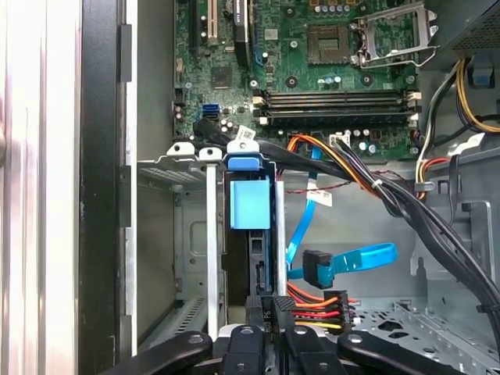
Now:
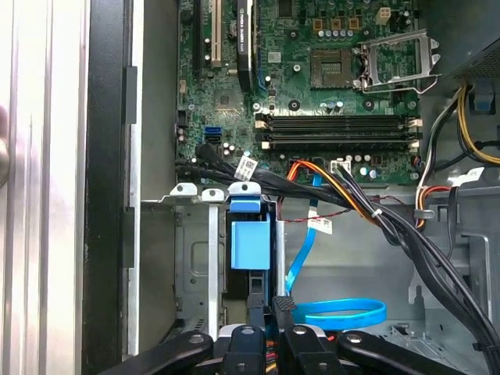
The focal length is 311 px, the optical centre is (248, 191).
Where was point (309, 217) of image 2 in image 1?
[308, 189]
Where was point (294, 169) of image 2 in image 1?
[293, 142]
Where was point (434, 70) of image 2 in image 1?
[432, 42]
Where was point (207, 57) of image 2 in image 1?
[203, 34]
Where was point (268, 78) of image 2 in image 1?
[265, 54]
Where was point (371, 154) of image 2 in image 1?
[370, 128]
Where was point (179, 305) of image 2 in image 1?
[178, 285]
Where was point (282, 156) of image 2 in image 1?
[280, 132]
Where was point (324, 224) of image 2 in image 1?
[324, 196]
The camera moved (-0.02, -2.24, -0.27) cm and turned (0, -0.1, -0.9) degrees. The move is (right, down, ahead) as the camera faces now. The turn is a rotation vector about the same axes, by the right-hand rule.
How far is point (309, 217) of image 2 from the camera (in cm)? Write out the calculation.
Match in image 1: (308, 189)
Lens distortion: small
Without the rotation = (308, 189) rotated by (0, 0.1, 0.9) degrees = (309, 190)
Parallax in y = 190 - 217 = -27 px
Pixels from centre = 190 - 191 = -1 px
Depth = (focal length * move down - pixels from centre * move ahead) / parallax = (311 * (-2.24) - (-1) * (-0.27)) / (-27) = (-696.64 - 0.27) / (-27) = -696.91 / (-27) = 25.8 cm
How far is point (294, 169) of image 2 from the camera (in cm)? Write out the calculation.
Match in image 1: (293, 142)
Lens distortion: small
Without the rotation = (293, 142) rotated by (0, 0.1, 0.9) degrees = (294, 143)
Parallax in y = 143 - 169 = -26 px
Pixels from centre = 143 - 191 = -48 px
Depth = (focal length * move down - pixels from centre * move ahead) / parallax = (311 * (-2.24) - (-48) * (-0.27)) / (-26) = (-696.64 - 12.96) / (-26) = -709.6 / (-26) = 27.3 cm
